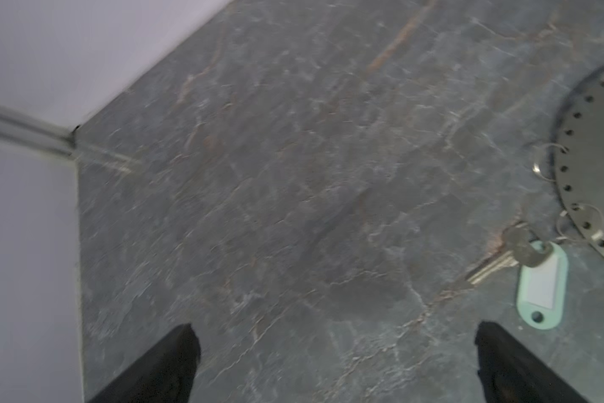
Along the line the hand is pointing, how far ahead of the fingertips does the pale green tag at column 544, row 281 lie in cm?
The pale green tag at column 544, row 281: 6.8 centimetres.

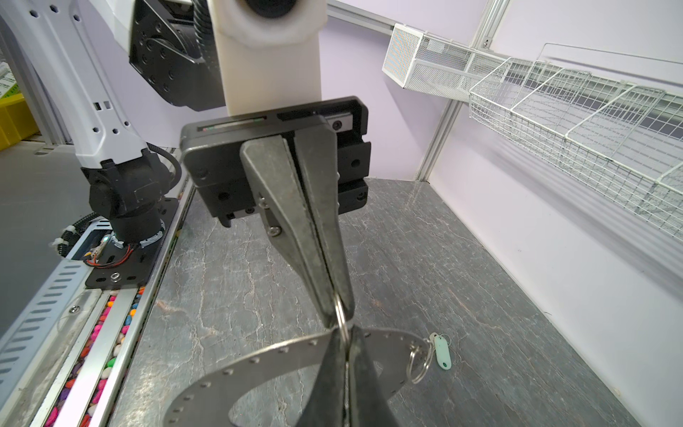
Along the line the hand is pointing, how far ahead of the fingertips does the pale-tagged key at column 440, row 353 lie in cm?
The pale-tagged key at column 440, row 353: 18.3 centimetres.

